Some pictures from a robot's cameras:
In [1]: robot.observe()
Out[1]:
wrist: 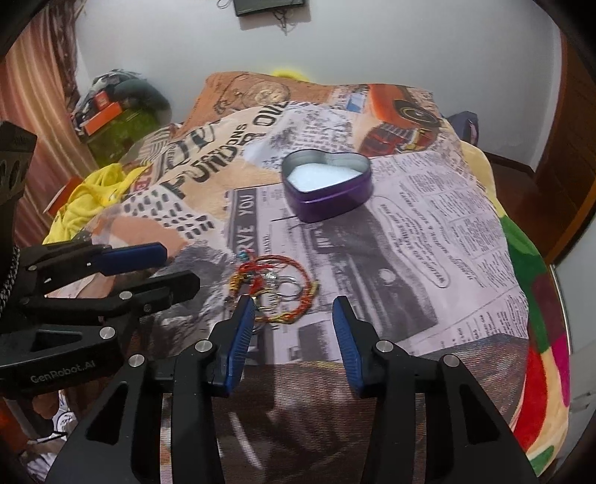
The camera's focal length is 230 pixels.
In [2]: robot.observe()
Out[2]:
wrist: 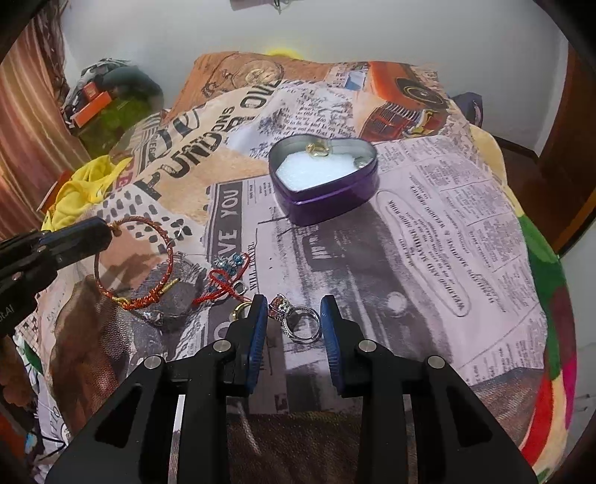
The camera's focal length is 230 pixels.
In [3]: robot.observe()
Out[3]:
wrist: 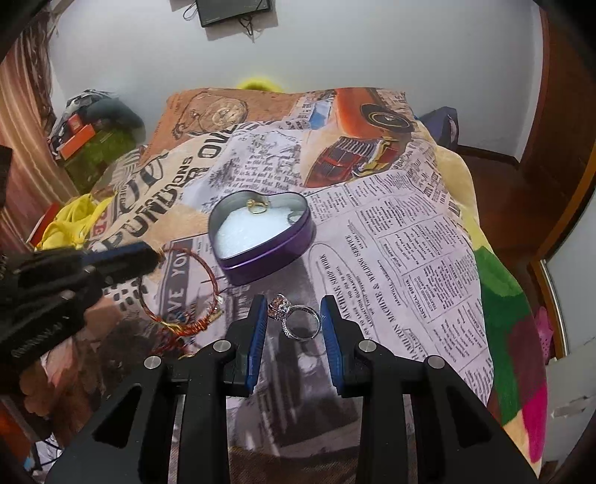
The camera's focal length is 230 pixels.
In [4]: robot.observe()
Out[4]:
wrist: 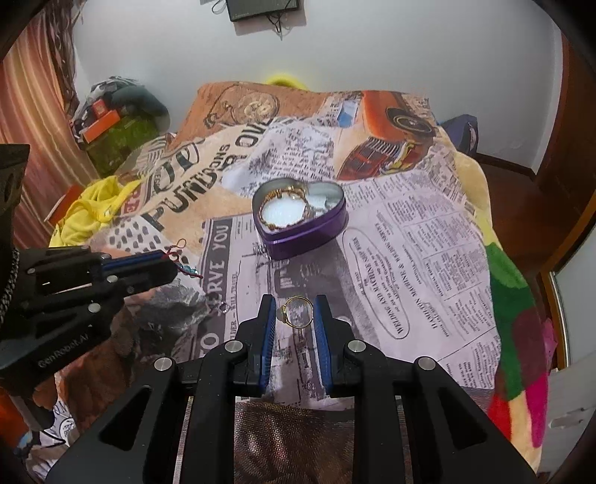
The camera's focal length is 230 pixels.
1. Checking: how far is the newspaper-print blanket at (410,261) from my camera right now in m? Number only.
0.191
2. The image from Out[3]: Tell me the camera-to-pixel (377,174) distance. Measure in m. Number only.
0.265
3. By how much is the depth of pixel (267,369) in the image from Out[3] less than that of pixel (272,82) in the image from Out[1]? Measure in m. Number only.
0.401
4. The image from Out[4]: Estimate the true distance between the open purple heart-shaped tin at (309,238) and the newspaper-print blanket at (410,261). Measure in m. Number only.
0.097
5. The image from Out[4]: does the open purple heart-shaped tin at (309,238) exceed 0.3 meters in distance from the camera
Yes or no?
No
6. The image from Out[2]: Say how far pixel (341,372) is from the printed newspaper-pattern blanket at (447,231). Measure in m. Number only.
0.146
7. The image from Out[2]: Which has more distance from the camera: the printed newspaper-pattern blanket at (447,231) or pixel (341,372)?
printed newspaper-pattern blanket at (447,231)
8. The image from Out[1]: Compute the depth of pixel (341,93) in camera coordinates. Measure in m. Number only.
0.628
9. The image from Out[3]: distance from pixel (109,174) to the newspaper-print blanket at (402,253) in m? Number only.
1.273
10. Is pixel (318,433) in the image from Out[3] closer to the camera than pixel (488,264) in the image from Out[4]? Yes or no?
Yes
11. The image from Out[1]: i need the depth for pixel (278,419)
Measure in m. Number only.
0.096
